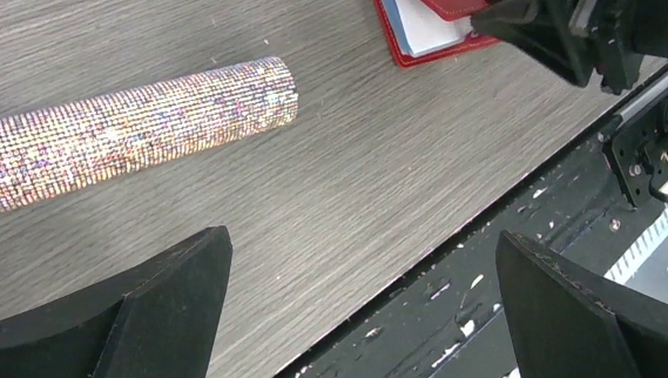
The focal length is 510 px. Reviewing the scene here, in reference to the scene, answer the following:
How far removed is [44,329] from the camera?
0.257 feet

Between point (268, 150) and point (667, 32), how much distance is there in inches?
8.27

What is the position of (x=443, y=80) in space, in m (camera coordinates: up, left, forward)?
(0.079, -0.080, 0.361)

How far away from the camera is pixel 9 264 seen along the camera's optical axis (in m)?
0.25

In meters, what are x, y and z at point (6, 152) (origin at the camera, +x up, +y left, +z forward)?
(0.015, 0.132, 0.214)

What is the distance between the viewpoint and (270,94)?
0.27 meters

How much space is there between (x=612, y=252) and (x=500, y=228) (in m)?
0.13

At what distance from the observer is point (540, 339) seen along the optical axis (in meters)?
0.11

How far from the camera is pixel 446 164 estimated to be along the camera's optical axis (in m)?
0.36

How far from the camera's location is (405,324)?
0.34 metres

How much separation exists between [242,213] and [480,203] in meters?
0.18

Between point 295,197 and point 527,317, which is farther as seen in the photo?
point 295,197

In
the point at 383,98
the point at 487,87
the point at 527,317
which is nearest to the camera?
the point at 527,317

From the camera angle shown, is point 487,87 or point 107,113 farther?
point 487,87

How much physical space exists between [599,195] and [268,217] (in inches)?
11.66

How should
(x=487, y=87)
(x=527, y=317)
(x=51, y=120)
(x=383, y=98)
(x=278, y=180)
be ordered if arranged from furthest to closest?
(x=487, y=87) > (x=383, y=98) > (x=278, y=180) > (x=51, y=120) > (x=527, y=317)

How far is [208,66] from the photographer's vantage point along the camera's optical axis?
0.955 ft

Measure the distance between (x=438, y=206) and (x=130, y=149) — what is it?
205 mm

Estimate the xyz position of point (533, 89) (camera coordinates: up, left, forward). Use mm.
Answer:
(81, -163, 399)

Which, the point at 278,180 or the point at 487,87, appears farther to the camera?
the point at 487,87

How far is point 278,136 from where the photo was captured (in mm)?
306

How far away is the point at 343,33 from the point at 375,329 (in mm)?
193

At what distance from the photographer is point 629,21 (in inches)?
7.92
